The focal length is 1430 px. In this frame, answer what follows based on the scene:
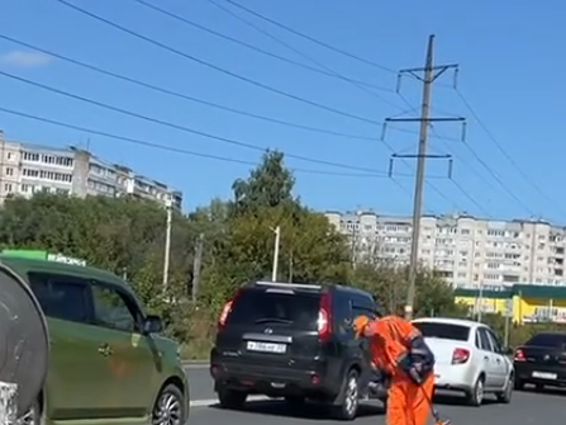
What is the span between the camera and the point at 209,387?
26.9m

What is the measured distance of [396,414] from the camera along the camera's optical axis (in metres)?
16.6

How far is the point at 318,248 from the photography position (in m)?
66.2

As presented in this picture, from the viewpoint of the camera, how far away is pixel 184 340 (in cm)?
4501

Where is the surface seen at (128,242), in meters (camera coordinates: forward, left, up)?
(76.96, 8.31, -1.62)

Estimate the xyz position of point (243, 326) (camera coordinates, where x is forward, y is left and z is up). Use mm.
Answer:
(20973, 572, -1668)

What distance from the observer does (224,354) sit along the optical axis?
68.8 feet

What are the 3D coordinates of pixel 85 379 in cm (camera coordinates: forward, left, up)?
(1389, 193, -164)

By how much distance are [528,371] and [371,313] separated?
16.1 m

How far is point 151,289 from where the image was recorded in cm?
4125

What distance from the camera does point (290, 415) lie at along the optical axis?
21.5m

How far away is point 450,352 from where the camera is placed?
27.6 m

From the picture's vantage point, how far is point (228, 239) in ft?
230

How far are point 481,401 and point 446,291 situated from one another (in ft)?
154

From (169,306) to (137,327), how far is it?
2804 cm
